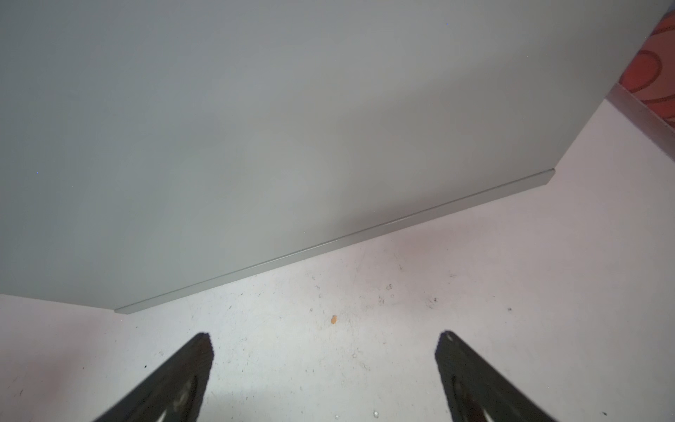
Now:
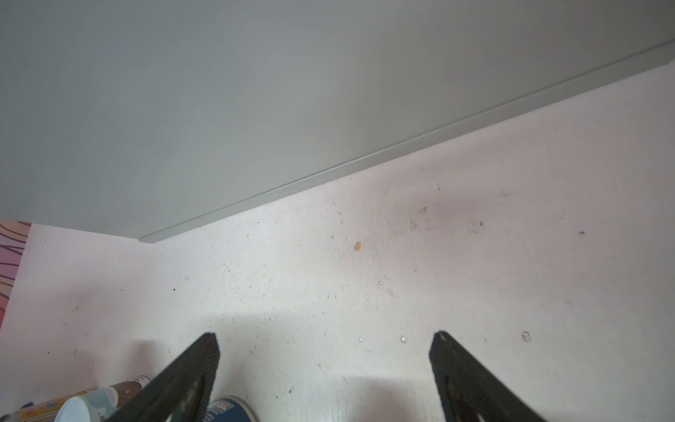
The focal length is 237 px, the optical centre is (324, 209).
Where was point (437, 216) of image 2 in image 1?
[401, 292]
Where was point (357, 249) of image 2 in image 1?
[333, 322]
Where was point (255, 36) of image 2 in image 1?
[260, 168]
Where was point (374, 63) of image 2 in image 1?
[344, 182]
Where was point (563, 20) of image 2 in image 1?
[466, 162]
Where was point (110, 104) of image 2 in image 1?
[137, 205]
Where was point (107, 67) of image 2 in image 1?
[145, 184]
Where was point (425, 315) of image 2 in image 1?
[394, 388]
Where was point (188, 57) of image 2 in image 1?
[209, 179]
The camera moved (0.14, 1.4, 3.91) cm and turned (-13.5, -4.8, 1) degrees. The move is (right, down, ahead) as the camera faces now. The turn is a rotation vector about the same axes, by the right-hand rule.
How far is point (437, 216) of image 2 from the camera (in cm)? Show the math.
In image 1: (401, 292)
Lens distortion: small
Without the rotation = (401, 292) rotated by (13.5, 4.8, -1) degrees = (420, 233)
Shift in x = 420 − 437 = -17 px
Pixels from centre = 420 − 324 = 96 px
Depth = (focal length × move right − pixels from centre × move ahead) ÷ shift = (237 × 0.14 − 96 × 3.91) ÷ (-17) = (33.18 − 375.36) ÷ (-17) = -342.18 ÷ (-17) = 20.1 cm
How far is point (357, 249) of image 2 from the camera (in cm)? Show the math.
In image 1: (333, 322)
Lens distortion: small, but non-square pixels can throw off triangulation
Depth by eye ≈ 21.5 cm
